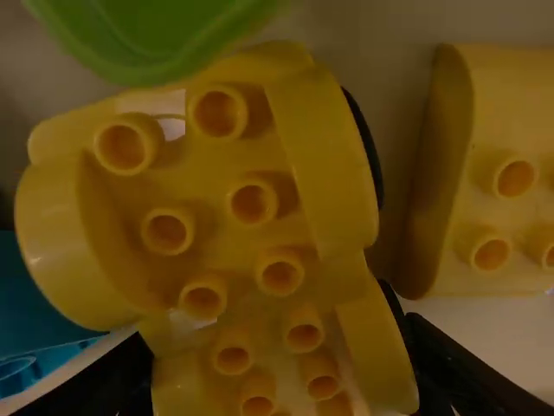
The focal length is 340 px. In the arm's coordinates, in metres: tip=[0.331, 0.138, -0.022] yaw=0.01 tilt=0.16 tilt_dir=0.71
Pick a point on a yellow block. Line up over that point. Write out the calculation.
Yellow block: at (320, 165)
Where the gripper would land: (286, 334)
Gap right in the picture ~ 0.002 m
Gap up in the picture ~ 0.053 m
Picture right, in the arm's axes = (cos(yaw), sin(yaw)) = (cos(0.01), sin(0.01)) = (1.000, 0.010)
Picture up, in the arm's axes = (-sin(yaw), cos(yaw)) = (-0.010, 1.000)
Move = gap right * picture right + gap up * picture up = 0.002 * (1.000, 0.010) + 0.053 * (-0.010, 1.000) = (0.001, 0.053) m
Goal = tip + move = (0.331, 0.138) + (0.001, 0.053) = (0.332, 0.191) m
Distance to move = sqrt(0.001**2 + 0.053**2) = 0.053 m
Already lined up (within 0.02 m)? 0.053 >= 0.02, so no
